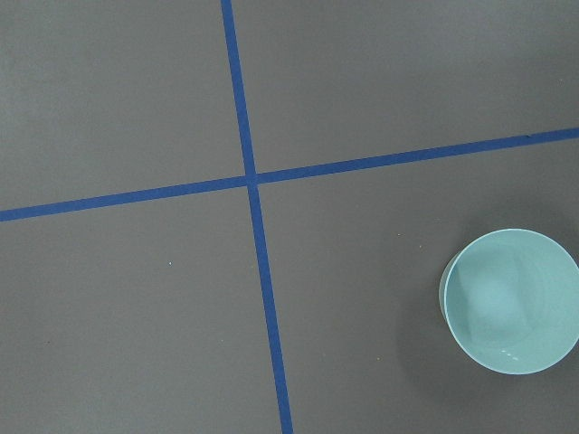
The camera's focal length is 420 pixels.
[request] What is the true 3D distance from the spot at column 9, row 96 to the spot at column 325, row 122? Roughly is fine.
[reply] Roughly 12 inches.
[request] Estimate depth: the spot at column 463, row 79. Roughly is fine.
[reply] Estimated at 16 inches.
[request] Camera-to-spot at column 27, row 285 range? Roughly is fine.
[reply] 16 inches from the camera.
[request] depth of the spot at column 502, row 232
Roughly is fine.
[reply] Its depth is about 14 inches.
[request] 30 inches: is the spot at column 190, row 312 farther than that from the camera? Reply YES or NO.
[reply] NO.
